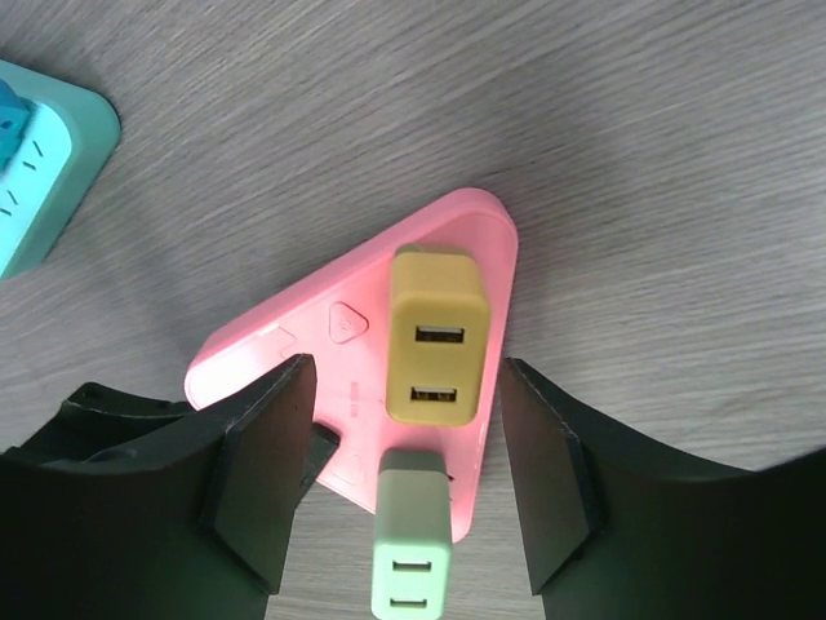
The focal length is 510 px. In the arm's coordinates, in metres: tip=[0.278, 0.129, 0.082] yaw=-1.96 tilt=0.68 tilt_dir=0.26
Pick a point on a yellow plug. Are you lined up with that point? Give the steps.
Yellow plug: pixel (439, 339)
Spot straight below the gripper: (405, 370)
Offset right in the picture: about 0.013 m
Offset up in the picture: about 0.014 m
Picture right, in the arm's axes = (cos(yaw), sin(yaw)) = (cos(-1.96), sin(-1.96)) = (-0.379, -0.925)
Picture up, in the arm's axes = (-sin(yaw), cos(yaw)) = (0.925, -0.379)
Move = offset right * picture right + offset up * picture up = 0.013 * (-0.379, -0.925) + 0.014 * (0.925, -0.379) = (0.008, -0.017) m
Goal = tip + move = (0.278, 0.129) + (0.008, -0.017) = (0.286, 0.112) m
Length of the move = sqrt(0.008^2 + (-0.017)^2) = 0.019 m
Lined up (within 0.02 m)? 0.019 < 0.02, so yes
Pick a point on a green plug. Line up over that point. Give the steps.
Green plug: pixel (411, 535)
Spot straight below the gripper: (405, 370)
Offset right in the picture: about 0.006 m
Offset up in the picture: about -0.056 m
Picture right, in the arm's axes = (cos(yaw), sin(yaw)) = (cos(-1.96), sin(-1.96)) = (-0.379, -0.925)
Picture up, in the arm's axes = (-sin(yaw), cos(yaw)) = (0.925, -0.379)
Move = offset right * picture right + offset up * picture up = 0.006 * (-0.379, -0.925) + (-0.056) * (0.925, -0.379) = (-0.054, 0.016) m
Goal = tip + move = (0.278, 0.129) + (-0.054, 0.016) = (0.224, 0.145) m
Length of the move = sqrt((-0.054)^2 + 0.016^2) = 0.056 m
Lined up already (within 0.02 m)? 0.056 >= 0.02, so no
